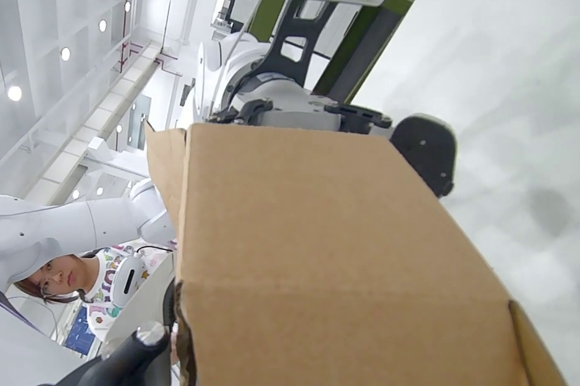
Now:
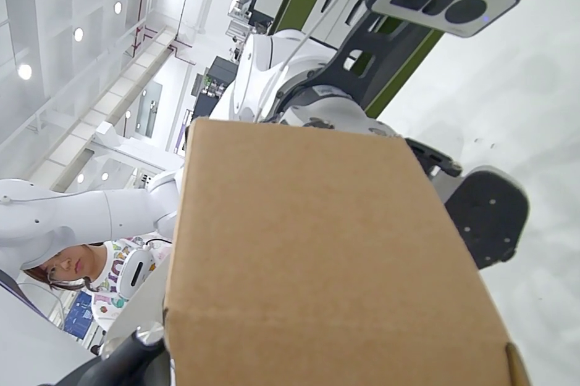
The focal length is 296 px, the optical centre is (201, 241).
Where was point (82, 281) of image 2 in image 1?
[76, 293]
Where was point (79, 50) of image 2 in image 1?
[67, 69]
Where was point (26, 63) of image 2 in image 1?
[15, 85]
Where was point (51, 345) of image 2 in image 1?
[39, 353]
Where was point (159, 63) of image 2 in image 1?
[146, 77]
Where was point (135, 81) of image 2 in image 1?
[124, 96]
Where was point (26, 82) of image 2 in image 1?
[16, 104]
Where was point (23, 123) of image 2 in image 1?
[16, 144]
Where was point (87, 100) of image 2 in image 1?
[78, 117]
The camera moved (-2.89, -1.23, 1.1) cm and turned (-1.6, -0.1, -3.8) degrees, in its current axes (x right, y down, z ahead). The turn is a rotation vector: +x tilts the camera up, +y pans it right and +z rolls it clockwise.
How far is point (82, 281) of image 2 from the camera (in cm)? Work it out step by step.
Match in image 1: (76, 293)
Lens distortion: small
Corrected for the turn = (76, 293) rotated by (1.6, 0.1, 3.8) degrees = (74, 276)
Disparity in x = 74 - 82 = -8 px, too small to triangulate
Depth: about 87.9 cm
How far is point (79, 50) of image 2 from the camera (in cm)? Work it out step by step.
Match in image 1: (67, 69)
Lens distortion: small
Corrected for the turn = (67, 69) rotated by (1.6, 0.1, 3.8) degrees = (77, 49)
Disparity in x = 77 - 79 = -2 px, too small to triangulate
Depth: about 481.5 cm
